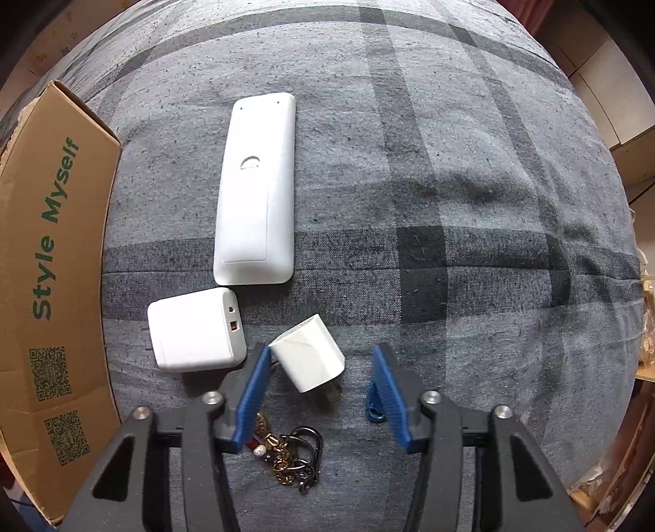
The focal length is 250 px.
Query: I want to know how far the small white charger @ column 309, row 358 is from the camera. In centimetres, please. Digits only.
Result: 11.3
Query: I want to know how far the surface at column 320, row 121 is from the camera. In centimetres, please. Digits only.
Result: 14.1
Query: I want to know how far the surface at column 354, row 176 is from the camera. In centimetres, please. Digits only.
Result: 13.6
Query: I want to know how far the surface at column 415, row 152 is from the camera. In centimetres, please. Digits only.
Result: 13.5
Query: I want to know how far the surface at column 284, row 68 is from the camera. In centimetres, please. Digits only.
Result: 14.6
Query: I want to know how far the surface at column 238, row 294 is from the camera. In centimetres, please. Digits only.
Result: 13.6
